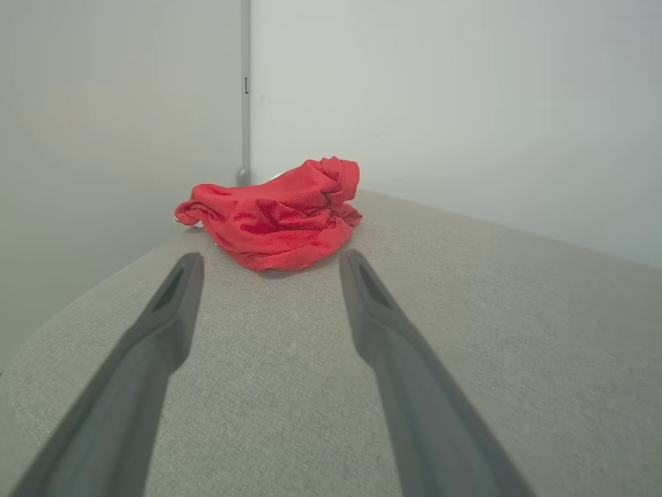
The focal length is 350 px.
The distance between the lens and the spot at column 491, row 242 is 42.8 cm.
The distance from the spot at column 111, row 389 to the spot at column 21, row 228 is 53.3 cm.
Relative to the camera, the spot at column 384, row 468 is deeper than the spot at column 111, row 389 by 14.8 cm.
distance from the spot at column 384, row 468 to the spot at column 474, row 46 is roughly 64.4 cm
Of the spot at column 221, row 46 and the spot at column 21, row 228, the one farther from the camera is the spot at column 221, row 46.
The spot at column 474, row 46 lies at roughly 59.4 cm from the camera.
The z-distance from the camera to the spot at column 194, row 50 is 60.8 cm.
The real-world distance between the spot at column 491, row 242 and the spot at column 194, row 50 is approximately 60.5 cm.
